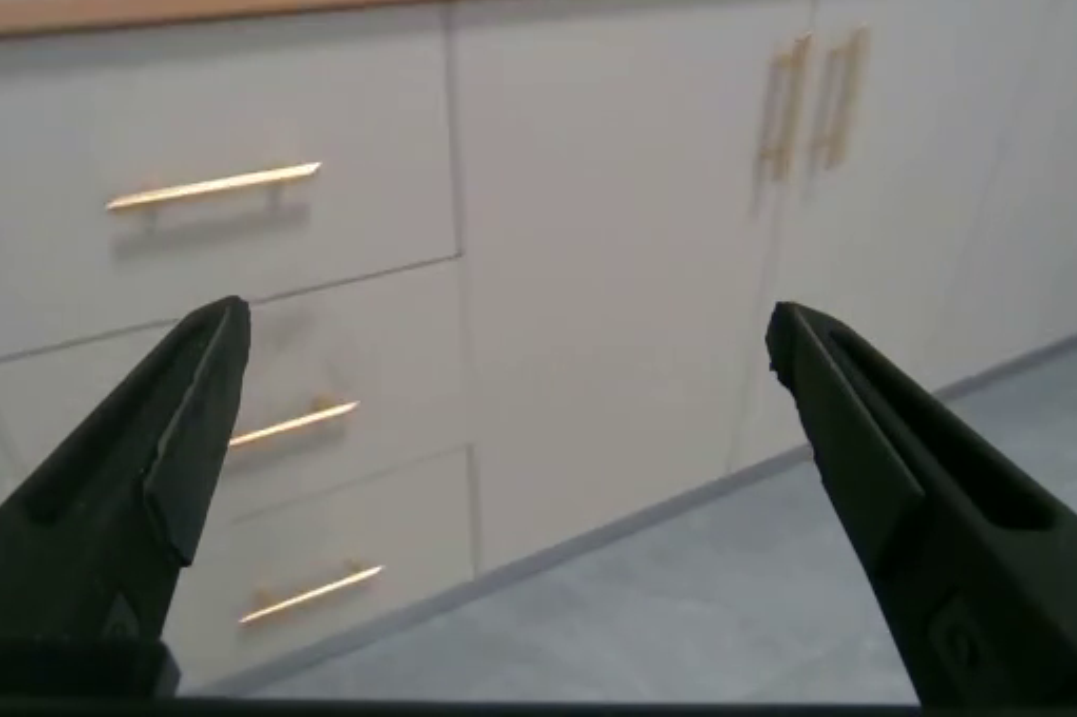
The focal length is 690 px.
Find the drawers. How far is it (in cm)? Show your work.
Location: (213, 254)
Edge pixels: (136, 33), (160, 318)
Size in pixels = sqrt((160 - 136)^2 + (318 - 33)^2) = 286 px
Actual size ≈ 20.7 cm
Depth = focal length * actual size / size in pixels = 690 * 20.7 / 286 = 49.9 cm
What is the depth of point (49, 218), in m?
0.471
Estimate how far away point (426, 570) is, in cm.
83.7
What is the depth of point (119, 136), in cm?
46.5
